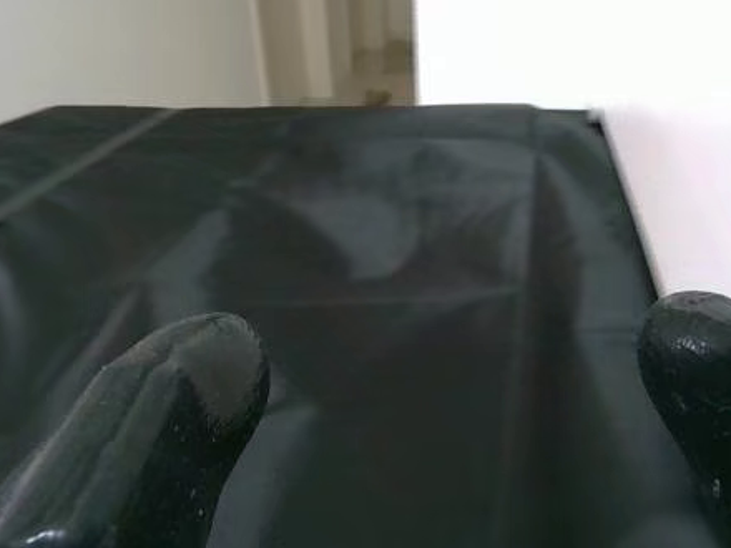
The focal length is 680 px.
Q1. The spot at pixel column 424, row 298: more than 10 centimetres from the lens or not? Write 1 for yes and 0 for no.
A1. 1

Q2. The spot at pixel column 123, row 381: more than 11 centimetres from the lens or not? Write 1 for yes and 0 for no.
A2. 0

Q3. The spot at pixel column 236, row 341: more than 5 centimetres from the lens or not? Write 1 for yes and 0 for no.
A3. 1

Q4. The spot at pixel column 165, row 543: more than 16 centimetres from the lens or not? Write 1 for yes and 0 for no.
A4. 0

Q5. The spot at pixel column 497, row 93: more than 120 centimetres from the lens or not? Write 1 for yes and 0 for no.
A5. 0

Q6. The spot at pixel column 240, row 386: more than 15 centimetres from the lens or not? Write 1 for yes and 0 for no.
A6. 0

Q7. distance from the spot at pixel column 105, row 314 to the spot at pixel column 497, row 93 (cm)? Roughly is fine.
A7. It comes to 38 centimetres.

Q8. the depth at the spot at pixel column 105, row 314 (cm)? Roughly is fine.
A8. Estimated at 25 centimetres.

